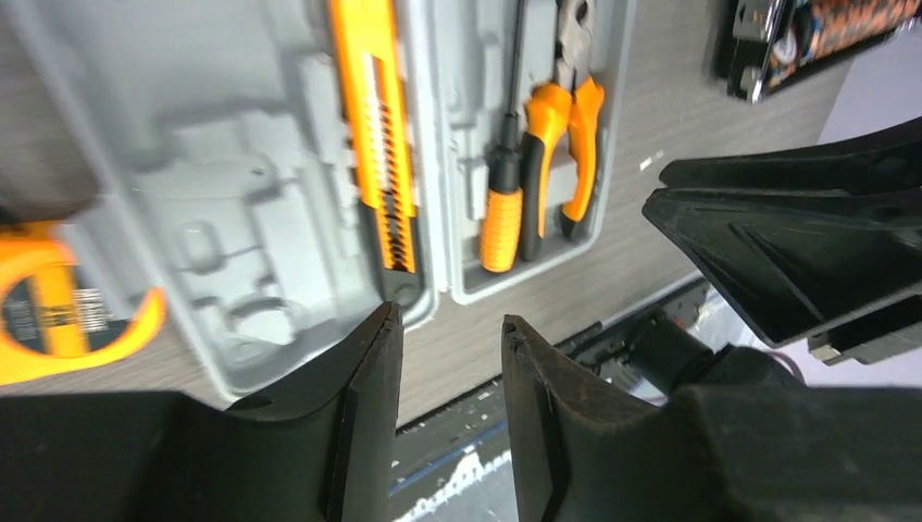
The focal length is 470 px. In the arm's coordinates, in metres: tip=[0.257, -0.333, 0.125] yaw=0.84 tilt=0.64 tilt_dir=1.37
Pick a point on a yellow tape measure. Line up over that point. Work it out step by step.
Yellow tape measure: at (62, 336)
Going straight down, the gripper lands at: (339, 206)
Gap right in the picture ≈ -0.115 m
Gap up in the picture ≈ -0.023 m
Picture right, in the arm's axes = (cos(yaw), sin(yaw)) = (cos(0.84), sin(0.84)) = (0.667, 0.745)
Picture up, in the arm's axes = (-sin(yaw), cos(yaw)) = (-0.745, 0.667)
Move = gap right * picture right + gap up * picture up = -0.115 * (0.667, 0.745) + (-0.023) * (-0.745, 0.667) = (-0.060, -0.101) m
Goal = tip + move = (0.257, -0.333) + (-0.060, -0.101) = (0.197, -0.434) m
Length of the move = sqrt((-0.060)^2 + (-0.101)^2) = 0.117 m
Already lined up (within 0.02 m)? 0.117 >= 0.02, so no
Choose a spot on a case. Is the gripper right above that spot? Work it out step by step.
Case: at (194, 84)
Going straight down, the gripper lands at: (339, 206)
Gap right in the picture ≈ -0.045 m
Gap up in the picture ≈ 0.059 m
Picture right, in the arm's axes = (cos(yaw), sin(yaw)) = (cos(0.84), sin(0.84)) = (0.667, 0.745)
Picture up, in the arm's axes = (-sin(yaw), cos(yaw)) = (-0.745, 0.667)
Move = gap right * picture right + gap up * picture up = -0.045 * (0.667, 0.745) + 0.059 * (-0.745, 0.667) = (-0.074, 0.006) m
Goal = tip + move = (0.257, -0.333) + (-0.074, 0.006) = (0.183, -0.327) m
Length of the move = sqrt((-0.074)^2 + 0.006^2) = 0.074 m
Lined up (within 0.02 m)? 0.074 >= 0.02, so no
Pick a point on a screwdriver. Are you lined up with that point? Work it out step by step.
Screwdriver: at (503, 196)
Going straight down, the gripper lands at: (339, 206)
Gap right in the picture ≈ 0.087 m
Gap up in the picture ≈ -0.012 m (measured in the arm's xy plane; from this camera angle, the point appears above the landing spot)
Picture right, in the arm's axes = (cos(yaw), sin(yaw)) = (cos(0.84), sin(0.84)) = (0.667, 0.745)
Picture up, in the arm's axes = (-sin(yaw), cos(yaw)) = (-0.745, 0.667)
Move = gap right * picture right + gap up * picture up = 0.087 * (0.667, 0.745) + (-0.012) * (-0.745, 0.667) = (0.067, 0.057) m
Goal = tip + move = (0.257, -0.333) + (0.067, 0.057) = (0.324, -0.276) m
Length of the move = sqrt(0.067^2 + 0.057^2) = 0.088 m
Lined up (within 0.02 m)? 0.088 >= 0.02, so no
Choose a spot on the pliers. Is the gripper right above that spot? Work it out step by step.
Pliers: at (564, 103)
Going straight down, the gripper lands at: (339, 206)
Gap right in the picture ≈ 0.122 m
Gap up in the picture ≈ 0.034 m
Picture right, in the arm's axes = (cos(yaw), sin(yaw)) = (cos(0.84), sin(0.84)) = (0.667, 0.745)
Picture up, in the arm's axes = (-sin(yaw), cos(yaw)) = (-0.745, 0.667)
Move = gap right * picture right + gap up * picture up = 0.122 * (0.667, 0.745) + 0.034 * (-0.745, 0.667) = (0.056, 0.114) m
Goal = tip + move = (0.257, -0.333) + (0.056, 0.114) = (0.313, -0.219) m
Length of the move = sqrt(0.056^2 + 0.114^2) = 0.127 m
Lined up (within 0.02 m)? 0.127 >= 0.02, so no
